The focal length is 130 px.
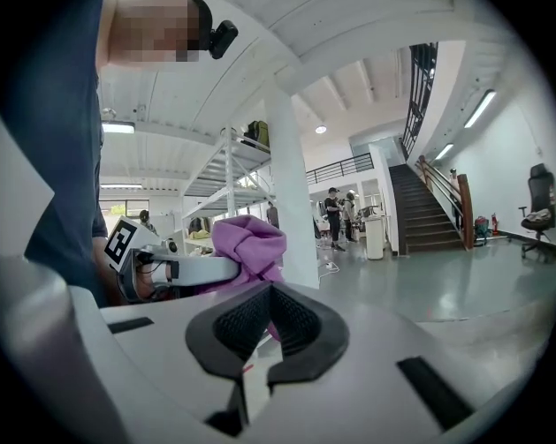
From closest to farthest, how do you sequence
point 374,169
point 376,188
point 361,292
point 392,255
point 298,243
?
1. point 298,243
2. point 361,292
3. point 392,255
4. point 374,169
5. point 376,188

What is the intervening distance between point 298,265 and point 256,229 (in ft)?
3.346

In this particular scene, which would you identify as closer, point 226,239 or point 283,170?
point 226,239

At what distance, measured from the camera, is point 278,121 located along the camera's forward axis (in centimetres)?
111.6

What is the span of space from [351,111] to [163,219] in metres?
9.587

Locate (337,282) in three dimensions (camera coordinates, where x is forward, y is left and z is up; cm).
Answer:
(158.8, -77.2, -80.0)

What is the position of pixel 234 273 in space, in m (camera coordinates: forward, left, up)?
(0.160, 0.055, -0.065)

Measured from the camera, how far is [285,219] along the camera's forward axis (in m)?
1.152

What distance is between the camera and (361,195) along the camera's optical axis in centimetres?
554.0

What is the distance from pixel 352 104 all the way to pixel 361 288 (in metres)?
7.638

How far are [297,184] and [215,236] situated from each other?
3.394ft

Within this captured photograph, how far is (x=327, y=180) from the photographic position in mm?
6549

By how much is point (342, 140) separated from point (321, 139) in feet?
3.741

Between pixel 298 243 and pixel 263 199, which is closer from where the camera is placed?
pixel 298 243

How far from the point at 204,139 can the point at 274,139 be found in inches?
66.09

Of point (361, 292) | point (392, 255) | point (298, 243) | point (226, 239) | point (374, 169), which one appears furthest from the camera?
point (374, 169)

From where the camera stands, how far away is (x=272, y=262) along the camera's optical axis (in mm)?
174

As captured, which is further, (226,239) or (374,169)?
(374,169)

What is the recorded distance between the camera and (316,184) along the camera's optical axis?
6978 mm

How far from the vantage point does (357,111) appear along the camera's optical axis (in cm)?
481.9

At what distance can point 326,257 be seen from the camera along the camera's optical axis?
8.970ft

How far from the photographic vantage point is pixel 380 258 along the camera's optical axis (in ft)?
6.735

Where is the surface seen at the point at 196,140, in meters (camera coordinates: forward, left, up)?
(1.893, 1.425, 1.419)
